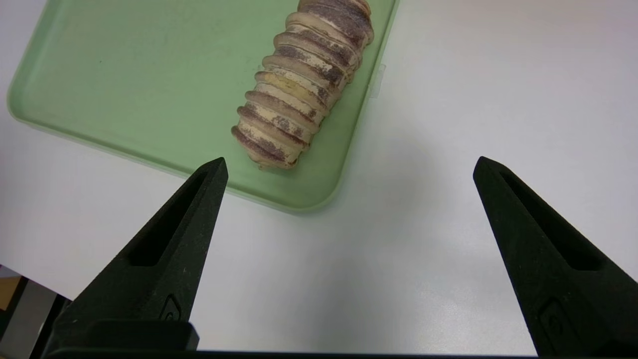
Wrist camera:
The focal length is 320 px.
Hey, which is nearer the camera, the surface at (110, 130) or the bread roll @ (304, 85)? bread roll @ (304, 85)
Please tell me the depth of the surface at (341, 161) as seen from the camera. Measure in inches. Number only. 10.4
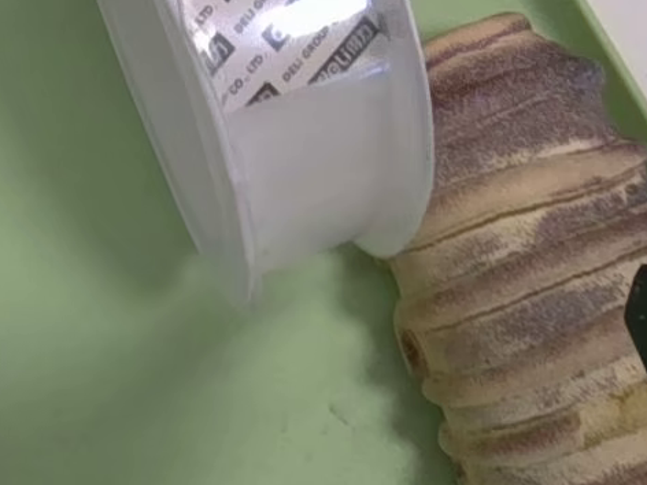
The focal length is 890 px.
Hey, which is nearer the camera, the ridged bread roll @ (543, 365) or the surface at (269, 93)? surface at (269, 93)
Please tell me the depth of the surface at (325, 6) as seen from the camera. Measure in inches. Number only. 5.5
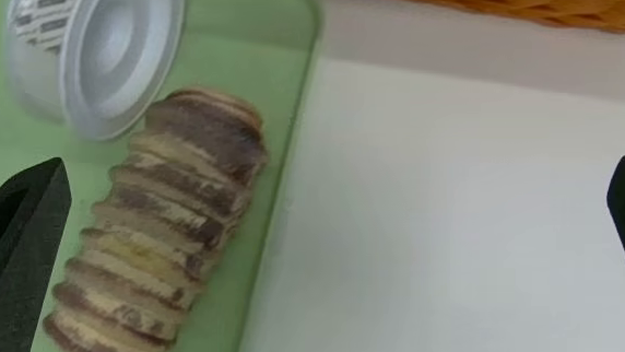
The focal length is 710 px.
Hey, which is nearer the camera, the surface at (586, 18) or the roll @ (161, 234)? roll @ (161, 234)
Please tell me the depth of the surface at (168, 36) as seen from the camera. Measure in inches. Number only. 15.4
